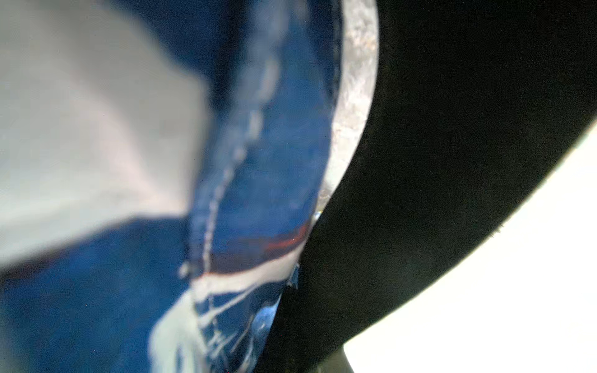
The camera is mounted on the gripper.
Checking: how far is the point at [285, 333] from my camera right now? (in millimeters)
68 millimeters.

